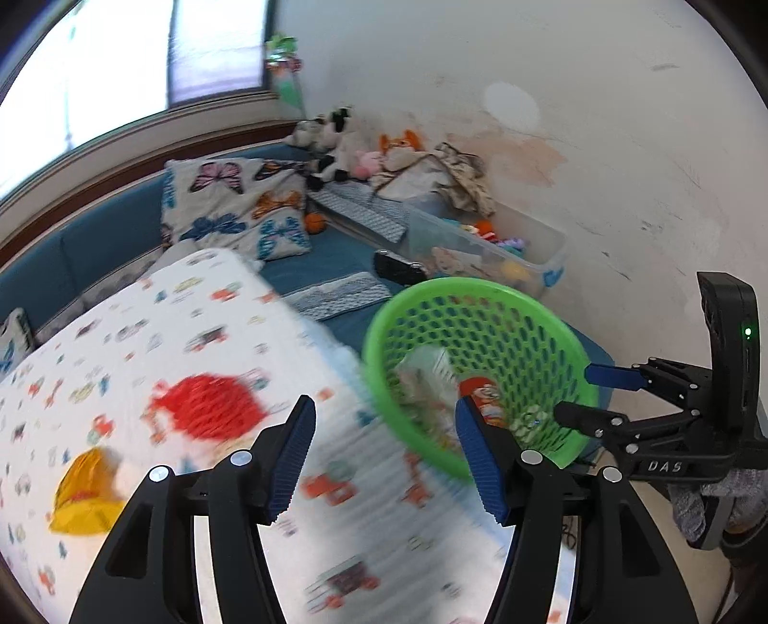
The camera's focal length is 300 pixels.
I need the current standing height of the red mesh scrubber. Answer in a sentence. As it sits, the red mesh scrubber is 0.05 m tall.
